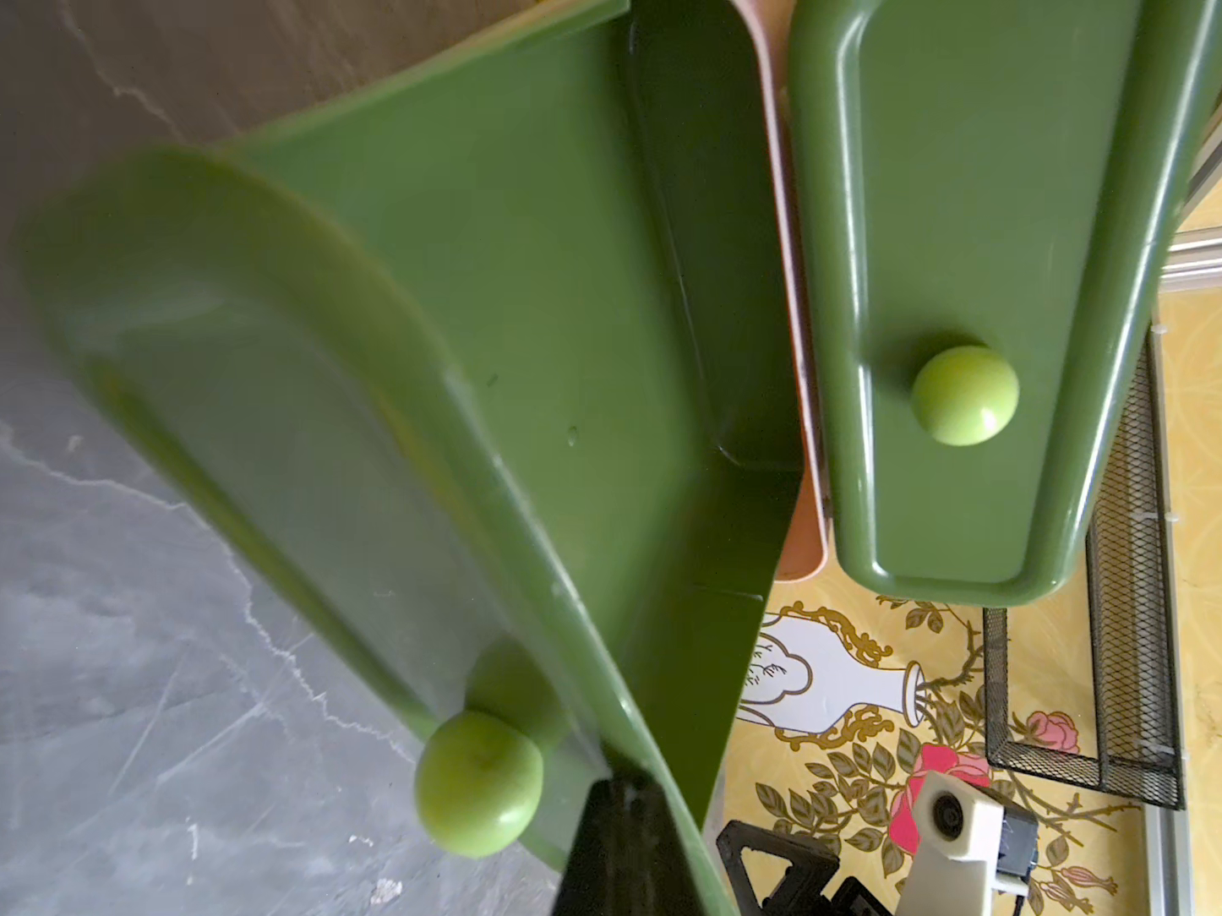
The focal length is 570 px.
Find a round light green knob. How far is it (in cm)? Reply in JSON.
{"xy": [963, 392], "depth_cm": 14.2}
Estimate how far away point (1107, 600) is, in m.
0.541
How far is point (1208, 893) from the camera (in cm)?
51.6
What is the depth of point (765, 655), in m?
0.707
